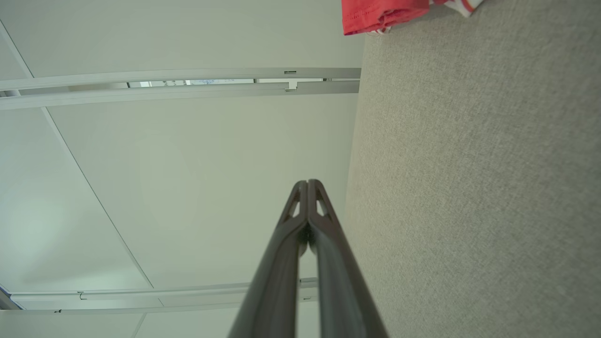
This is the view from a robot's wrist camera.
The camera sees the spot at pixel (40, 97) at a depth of 67.9 cm.
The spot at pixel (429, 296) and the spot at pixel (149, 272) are 135.3 cm apart.
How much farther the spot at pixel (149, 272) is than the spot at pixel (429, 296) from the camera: 93.6 cm.
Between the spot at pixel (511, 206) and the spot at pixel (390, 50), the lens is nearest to the spot at pixel (511, 206).
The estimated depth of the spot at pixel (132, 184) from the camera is 87.4 cm.
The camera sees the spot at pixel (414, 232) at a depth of 23.9 cm.
